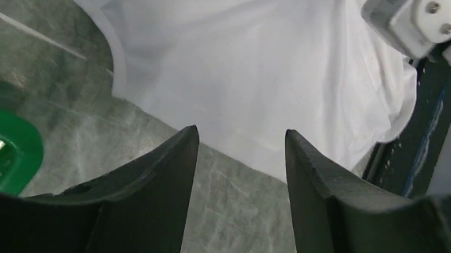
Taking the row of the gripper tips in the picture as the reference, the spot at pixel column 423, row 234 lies below it.
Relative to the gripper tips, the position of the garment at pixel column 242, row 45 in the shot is higher.
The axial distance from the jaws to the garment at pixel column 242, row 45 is 0.131 m.
